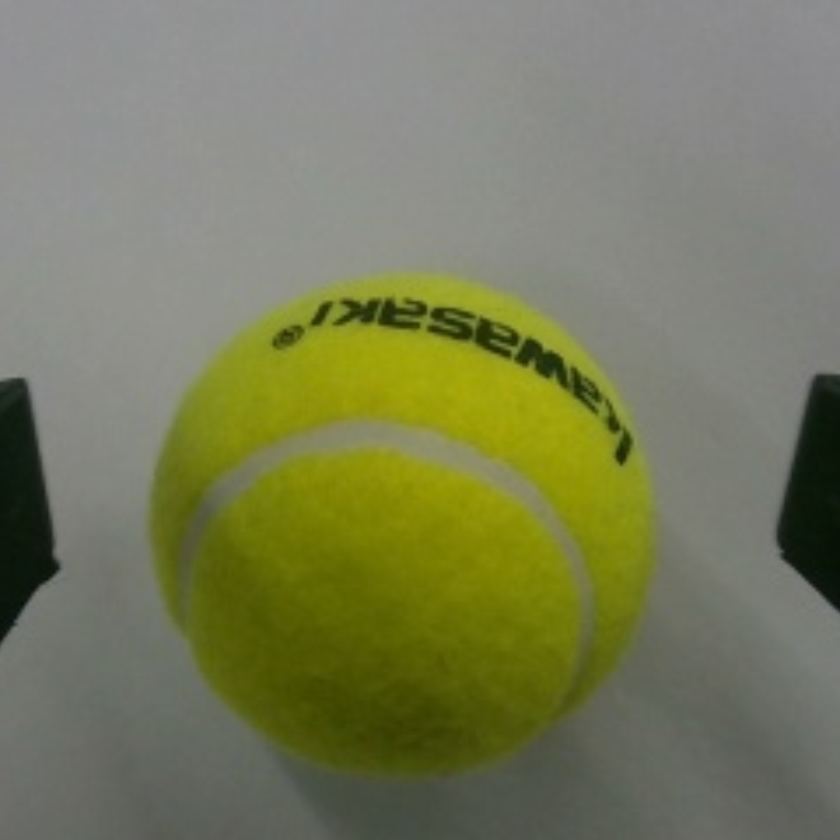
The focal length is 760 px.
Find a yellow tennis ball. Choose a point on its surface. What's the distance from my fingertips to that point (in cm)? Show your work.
Where the fingertips would meet: pixel (419, 463), depth: about 11.2 cm
Yellow tennis ball: pixel (407, 526), depth: about 7.8 cm
Ahead = object depth - fingertip depth = 7.8 - 11.2 = -3.4 cm
Right of the fingertips: about -0.4 cm
Down from the fingertips: about 0.4 cm
Total distance = sqrt(ahead^2 + right^2 + down^2) = sqrt((-3.4)^2 + (-0.4)^2 + 0.4^2) = 3.4 cm
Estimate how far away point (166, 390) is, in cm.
15.4
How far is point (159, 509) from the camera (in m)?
0.097
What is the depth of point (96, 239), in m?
0.165
